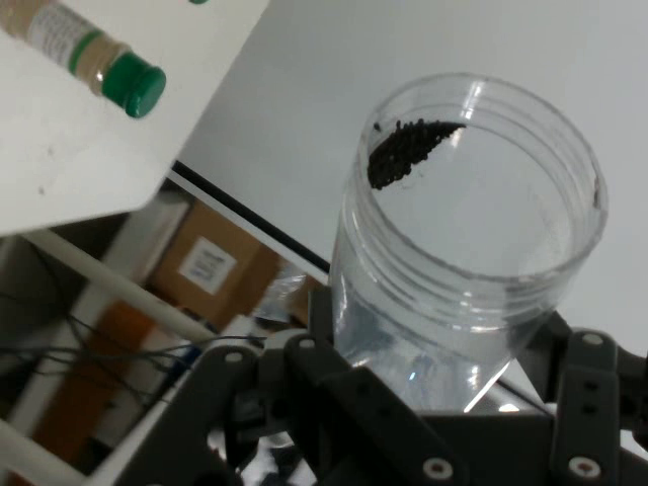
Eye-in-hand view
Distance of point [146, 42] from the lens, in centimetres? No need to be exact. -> Its depth is about 56 cm.
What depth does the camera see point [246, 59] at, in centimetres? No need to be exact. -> Estimated at 107 cm.
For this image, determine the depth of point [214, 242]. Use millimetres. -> It's about 1347 mm away.
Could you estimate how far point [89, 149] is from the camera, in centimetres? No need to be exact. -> It's roughly 59 cm from the lens.
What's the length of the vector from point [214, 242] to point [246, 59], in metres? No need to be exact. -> Roughly 0.44 m in a straight line.
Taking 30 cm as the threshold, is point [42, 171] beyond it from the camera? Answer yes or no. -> Yes
